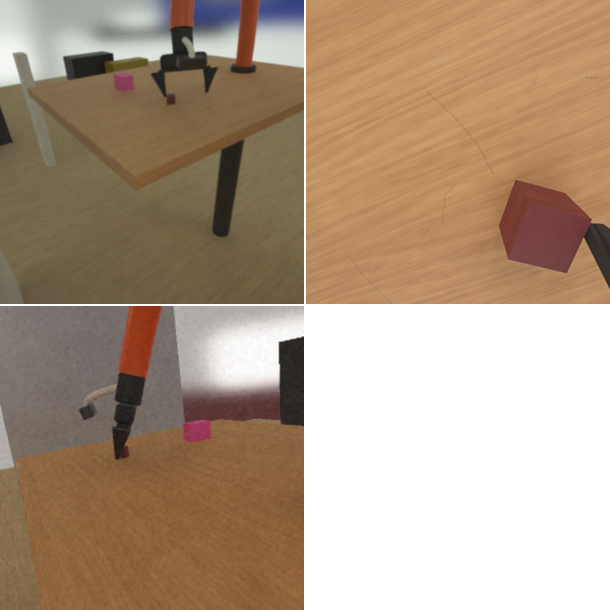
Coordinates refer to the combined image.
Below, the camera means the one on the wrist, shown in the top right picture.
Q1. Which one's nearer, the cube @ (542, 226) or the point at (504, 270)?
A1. cube @ (542, 226)

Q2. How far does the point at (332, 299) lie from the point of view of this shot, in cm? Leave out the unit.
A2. 11.3

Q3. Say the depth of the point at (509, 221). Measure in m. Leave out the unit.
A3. 0.092

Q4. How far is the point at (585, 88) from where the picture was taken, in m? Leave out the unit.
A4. 0.090

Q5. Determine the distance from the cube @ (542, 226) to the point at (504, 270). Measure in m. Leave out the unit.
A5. 0.041

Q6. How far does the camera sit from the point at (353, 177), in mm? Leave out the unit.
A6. 99

